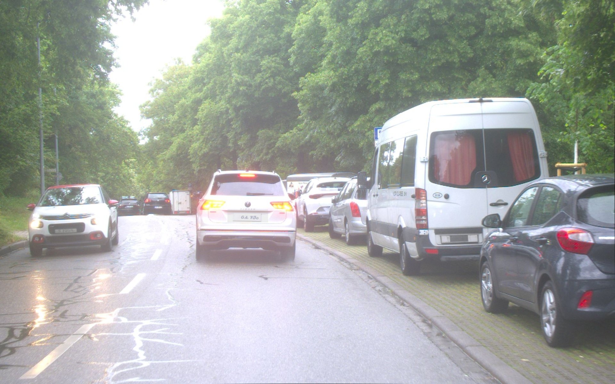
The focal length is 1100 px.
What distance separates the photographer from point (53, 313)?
41.5 feet

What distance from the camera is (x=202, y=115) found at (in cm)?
7760

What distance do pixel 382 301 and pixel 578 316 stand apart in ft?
15.8

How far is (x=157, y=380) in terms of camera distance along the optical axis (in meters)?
8.28

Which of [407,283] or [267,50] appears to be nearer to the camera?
[407,283]

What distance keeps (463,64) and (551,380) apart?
30.4 meters

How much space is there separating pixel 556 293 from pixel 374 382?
1.92 metres

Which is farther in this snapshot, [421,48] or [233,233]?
[421,48]

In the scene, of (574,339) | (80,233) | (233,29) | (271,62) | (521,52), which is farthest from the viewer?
(233,29)

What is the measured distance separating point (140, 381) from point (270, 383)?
3.22ft

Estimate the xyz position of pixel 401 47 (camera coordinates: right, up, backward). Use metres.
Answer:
(3.24, 4.73, -37.13)

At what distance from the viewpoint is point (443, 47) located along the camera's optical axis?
37806 millimetres

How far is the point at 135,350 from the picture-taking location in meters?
9.54

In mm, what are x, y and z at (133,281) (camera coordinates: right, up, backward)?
(-2541, -1367, -16169)

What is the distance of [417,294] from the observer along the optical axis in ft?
47.8

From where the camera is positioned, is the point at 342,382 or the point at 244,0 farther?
the point at 244,0

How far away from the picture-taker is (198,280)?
1608 cm

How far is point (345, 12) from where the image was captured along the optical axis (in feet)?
132

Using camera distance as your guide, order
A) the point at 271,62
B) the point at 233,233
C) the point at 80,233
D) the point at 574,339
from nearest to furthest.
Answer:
the point at 574,339 → the point at 233,233 → the point at 80,233 → the point at 271,62

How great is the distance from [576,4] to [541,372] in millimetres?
5828

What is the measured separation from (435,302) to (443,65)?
25020mm

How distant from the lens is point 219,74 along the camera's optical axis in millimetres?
71954

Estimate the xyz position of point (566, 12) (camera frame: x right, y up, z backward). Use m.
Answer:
(3.14, 2.11, -13.21)
